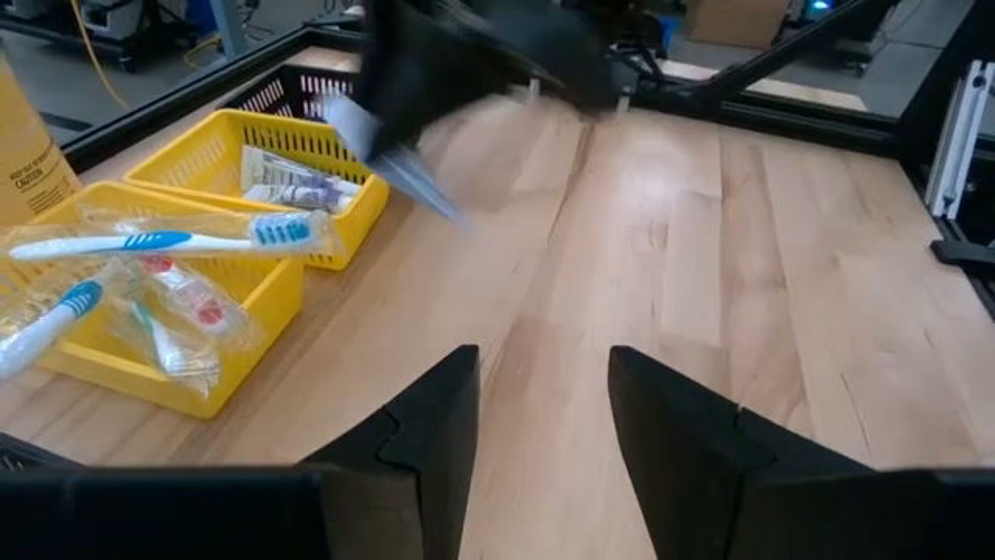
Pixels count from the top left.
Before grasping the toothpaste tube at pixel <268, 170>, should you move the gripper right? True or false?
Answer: False.
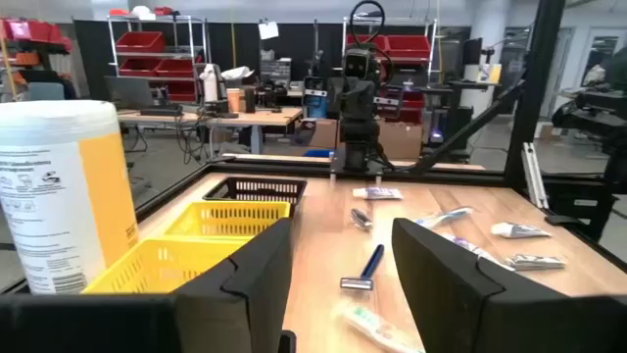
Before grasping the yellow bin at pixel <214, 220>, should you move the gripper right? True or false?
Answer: False.
